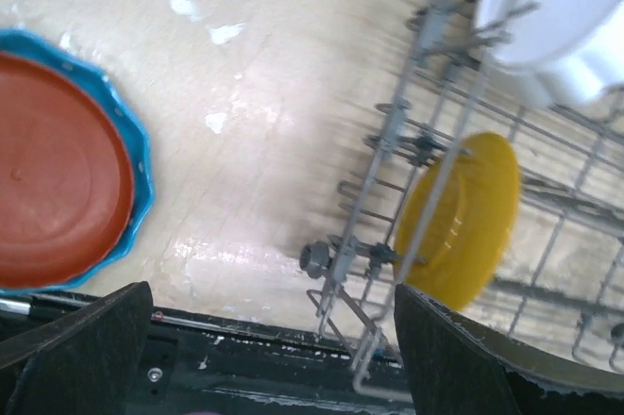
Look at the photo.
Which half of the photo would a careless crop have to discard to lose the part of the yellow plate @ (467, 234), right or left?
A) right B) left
A)
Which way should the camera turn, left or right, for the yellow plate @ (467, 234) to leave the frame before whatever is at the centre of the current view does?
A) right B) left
B)
